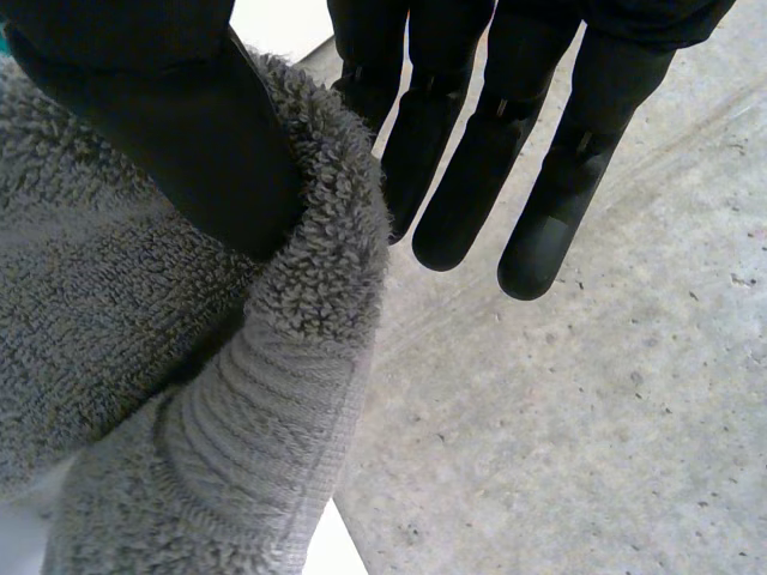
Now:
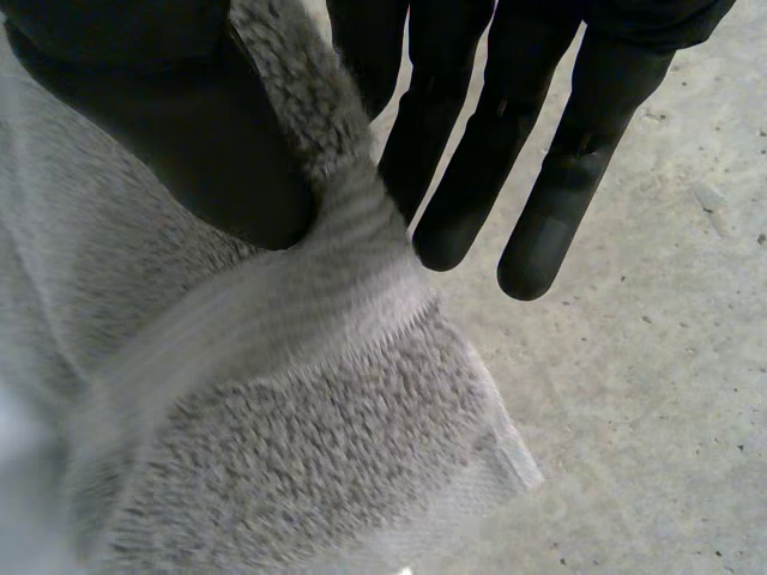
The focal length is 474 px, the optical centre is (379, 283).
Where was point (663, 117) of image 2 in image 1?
[751, 283]
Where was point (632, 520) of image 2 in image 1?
out of view
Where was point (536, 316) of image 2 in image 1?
[666, 525]
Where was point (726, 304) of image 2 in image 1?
out of view
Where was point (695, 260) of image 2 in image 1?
out of view
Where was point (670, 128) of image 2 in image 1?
[763, 294]
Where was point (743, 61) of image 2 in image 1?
out of view
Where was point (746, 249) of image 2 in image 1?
out of view
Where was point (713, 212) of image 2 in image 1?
out of view
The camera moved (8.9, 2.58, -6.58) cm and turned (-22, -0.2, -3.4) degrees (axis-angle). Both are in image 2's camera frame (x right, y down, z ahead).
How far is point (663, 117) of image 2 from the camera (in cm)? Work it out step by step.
Same point in image 1: (751, 283)
Lens distortion: small
With the camera's turn undone = (751, 283) rotated by (22, 0.2, 3.4) degrees = (784, 116)
Shift in x = 784 − 663 = 121 px
Pixels from centre = 784 − 379 = 405 px
Depth = (focal length × move right − pixels from centre × move ahead) / shift = (474 × 8.9 − 405 × (-6.58)) / 121 = (4218.6 − (-2664.9)) / 121 = 6883.5 / 121 = 56.9 cm
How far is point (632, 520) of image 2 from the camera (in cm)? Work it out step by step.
Same point in image 1: out of view, so can't triangulate
Estimated depth ≈ 59.3 cm
